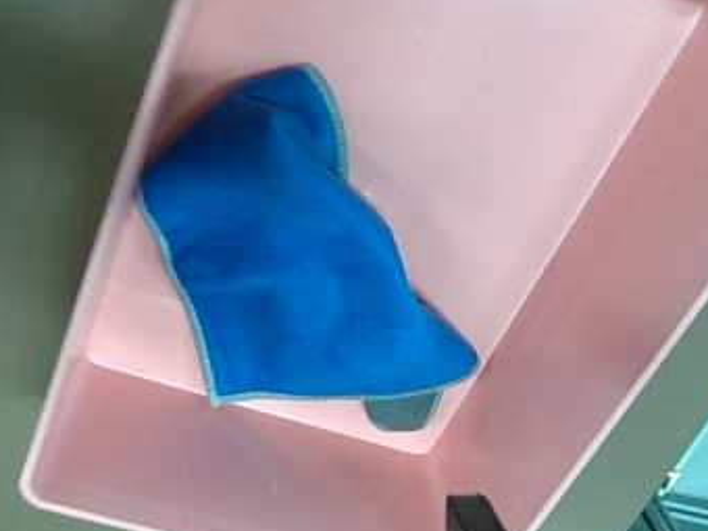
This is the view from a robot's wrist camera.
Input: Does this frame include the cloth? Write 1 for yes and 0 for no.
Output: 1
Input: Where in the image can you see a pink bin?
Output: (471,26)
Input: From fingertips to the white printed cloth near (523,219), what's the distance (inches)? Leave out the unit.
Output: no white printed cloth in this image
